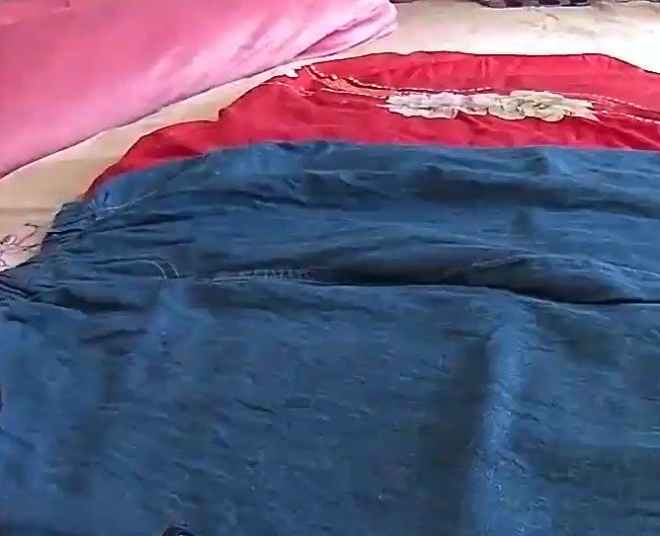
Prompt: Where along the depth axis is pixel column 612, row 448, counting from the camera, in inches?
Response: ~7.5 in

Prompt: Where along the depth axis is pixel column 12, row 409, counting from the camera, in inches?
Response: ~10.5 in

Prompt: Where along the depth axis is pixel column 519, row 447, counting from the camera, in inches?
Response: ~7.8 in

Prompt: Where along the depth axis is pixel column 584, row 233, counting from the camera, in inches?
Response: ~12.8 in

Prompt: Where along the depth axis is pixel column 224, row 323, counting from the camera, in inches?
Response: ~11.5 in

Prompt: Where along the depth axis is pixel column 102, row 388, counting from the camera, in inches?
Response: ~10.6 in

